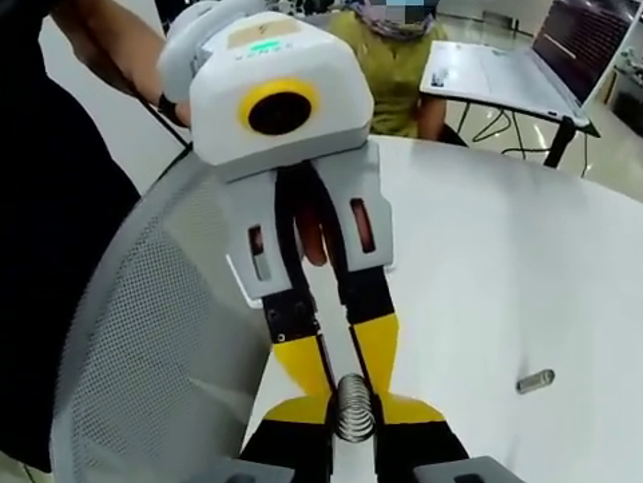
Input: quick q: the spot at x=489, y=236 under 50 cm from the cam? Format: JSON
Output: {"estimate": true}
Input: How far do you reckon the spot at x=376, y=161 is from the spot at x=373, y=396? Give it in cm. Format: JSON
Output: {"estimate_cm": 11.0}
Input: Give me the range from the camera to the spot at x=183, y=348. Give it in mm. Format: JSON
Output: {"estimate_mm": 271}
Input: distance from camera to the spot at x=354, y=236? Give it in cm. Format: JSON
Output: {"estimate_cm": 12.7}
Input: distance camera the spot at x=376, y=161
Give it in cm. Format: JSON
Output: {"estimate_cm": 13.2}
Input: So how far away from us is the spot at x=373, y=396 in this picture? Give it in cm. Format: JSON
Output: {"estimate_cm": 11.1}
